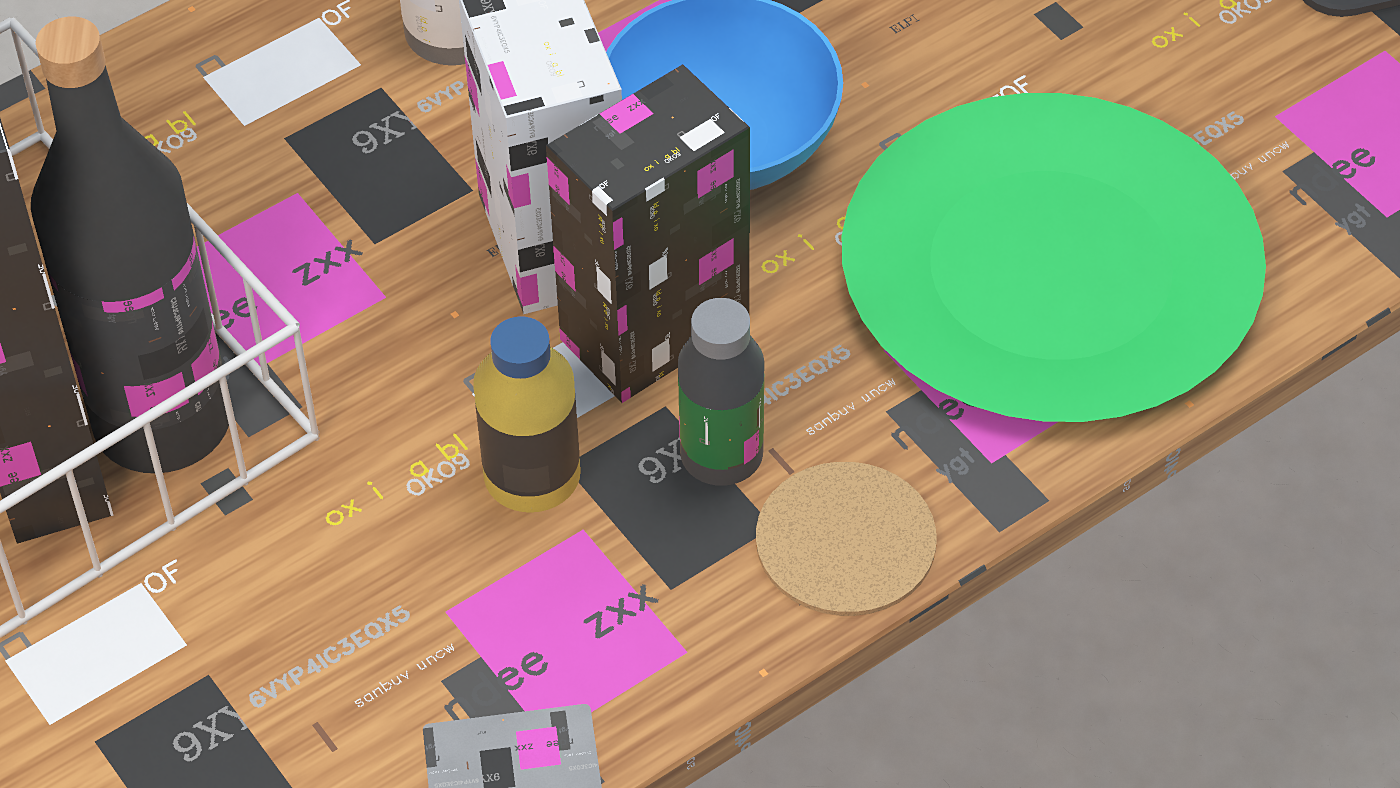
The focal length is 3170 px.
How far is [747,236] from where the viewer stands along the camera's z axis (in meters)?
1.700

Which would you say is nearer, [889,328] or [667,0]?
[889,328]

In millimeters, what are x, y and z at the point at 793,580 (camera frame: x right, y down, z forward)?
(49, 98, 1657)

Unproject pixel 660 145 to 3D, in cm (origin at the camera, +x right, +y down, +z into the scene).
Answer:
(-2.0, -12.7, 162.2)

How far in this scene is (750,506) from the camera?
1.690 meters

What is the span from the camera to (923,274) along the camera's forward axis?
5.823 ft

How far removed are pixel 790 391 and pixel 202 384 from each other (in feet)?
1.070

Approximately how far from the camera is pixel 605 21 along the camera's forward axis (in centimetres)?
190.0

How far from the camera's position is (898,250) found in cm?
178.0

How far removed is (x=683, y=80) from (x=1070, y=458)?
0.293 metres

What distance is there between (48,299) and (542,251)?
0.988 feet

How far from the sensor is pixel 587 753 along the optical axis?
5.250 ft

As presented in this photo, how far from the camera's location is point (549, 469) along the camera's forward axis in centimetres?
166.1

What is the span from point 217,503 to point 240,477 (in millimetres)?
18

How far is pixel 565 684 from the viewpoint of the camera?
1.625 meters

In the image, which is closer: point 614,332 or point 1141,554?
point 614,332

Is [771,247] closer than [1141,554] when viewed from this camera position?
Yes
